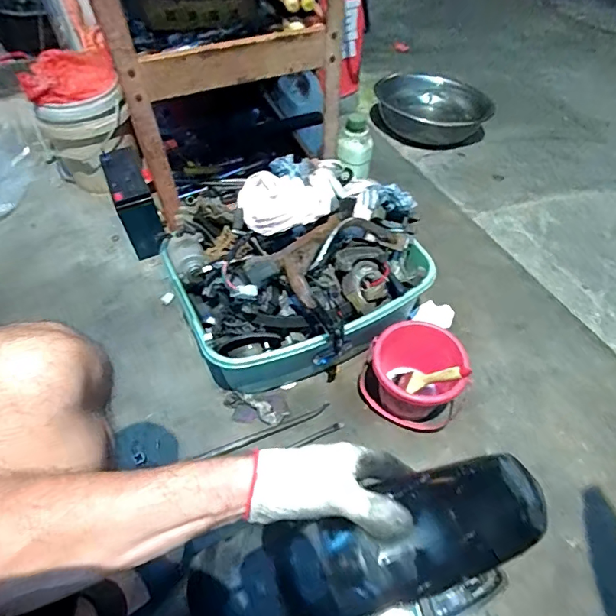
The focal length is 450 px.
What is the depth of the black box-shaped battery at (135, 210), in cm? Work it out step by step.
Endpoints: (115, 148), (153, 257)
Physical size ≈ 25.9 cm
Apparent size = √((153 − 115)² + (257 − 148)²) = 115 px
Depth = focal length × physical size ÷ apparent size = 450 × 25.9 ÷ 115 = 101.3 cm
